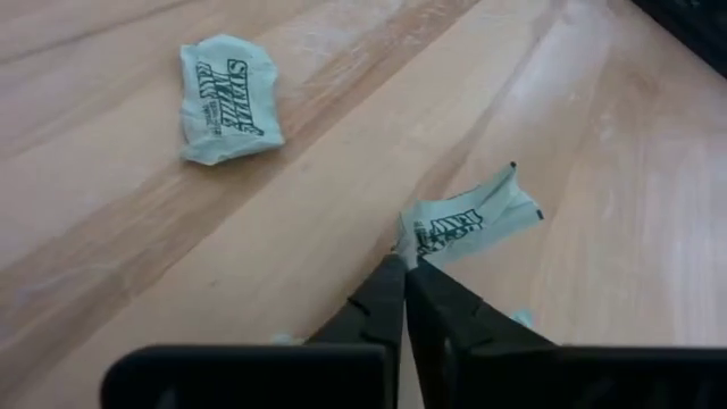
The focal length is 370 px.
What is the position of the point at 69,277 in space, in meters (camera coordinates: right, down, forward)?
(-0.065, 0.015, 0.080)

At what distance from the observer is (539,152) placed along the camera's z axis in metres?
0.173

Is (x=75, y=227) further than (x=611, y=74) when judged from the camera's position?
No

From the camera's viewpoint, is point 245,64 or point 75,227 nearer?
point 75,227

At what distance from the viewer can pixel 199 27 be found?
5.10 inches

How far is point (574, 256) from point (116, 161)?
16.2cm

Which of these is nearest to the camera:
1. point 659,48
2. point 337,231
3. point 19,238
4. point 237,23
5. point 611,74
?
point 19,238

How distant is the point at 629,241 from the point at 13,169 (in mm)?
221

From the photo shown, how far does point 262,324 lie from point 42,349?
0.043m

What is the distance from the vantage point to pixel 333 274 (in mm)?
104

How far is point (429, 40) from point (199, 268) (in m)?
0.154

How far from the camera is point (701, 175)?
23.2 centimetres

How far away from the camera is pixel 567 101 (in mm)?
210

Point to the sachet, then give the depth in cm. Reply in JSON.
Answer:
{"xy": [466, 223], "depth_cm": 12.4}

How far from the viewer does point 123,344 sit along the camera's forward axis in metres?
0.078

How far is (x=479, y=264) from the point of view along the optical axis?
0.127 meters

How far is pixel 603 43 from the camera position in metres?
0.276

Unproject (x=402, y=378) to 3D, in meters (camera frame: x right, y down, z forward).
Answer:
(0.010, 0.045, 0.097)
